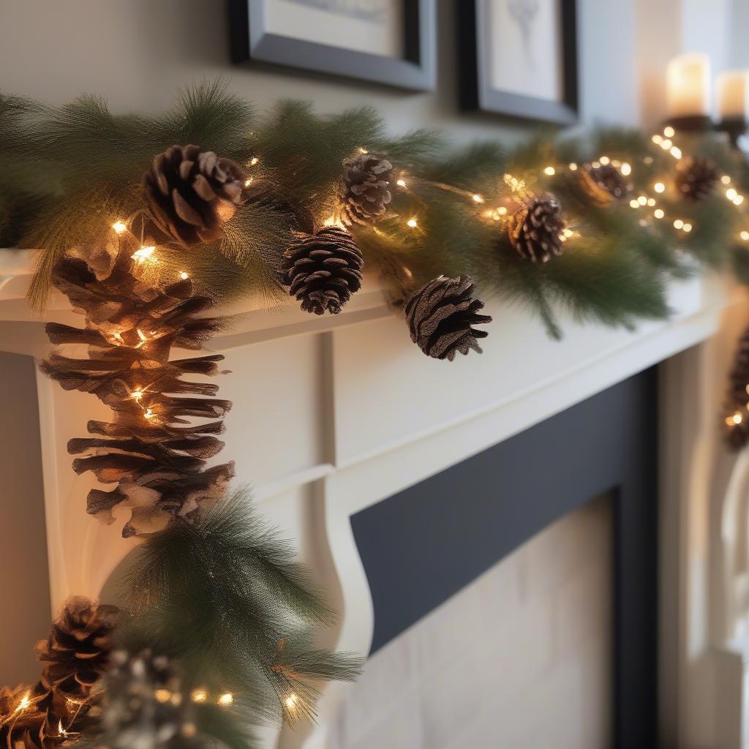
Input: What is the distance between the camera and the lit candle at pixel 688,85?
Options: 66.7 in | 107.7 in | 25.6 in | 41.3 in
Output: 66.7 in
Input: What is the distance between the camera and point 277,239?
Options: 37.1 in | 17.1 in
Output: 37.1 in
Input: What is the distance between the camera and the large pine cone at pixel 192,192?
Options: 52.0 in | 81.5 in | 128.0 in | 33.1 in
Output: 33.1 in
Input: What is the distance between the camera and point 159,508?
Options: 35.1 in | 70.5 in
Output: 35.1 in
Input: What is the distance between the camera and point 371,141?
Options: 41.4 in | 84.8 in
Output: 41.4 in
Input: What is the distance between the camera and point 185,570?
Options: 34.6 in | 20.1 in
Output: 34.6 in
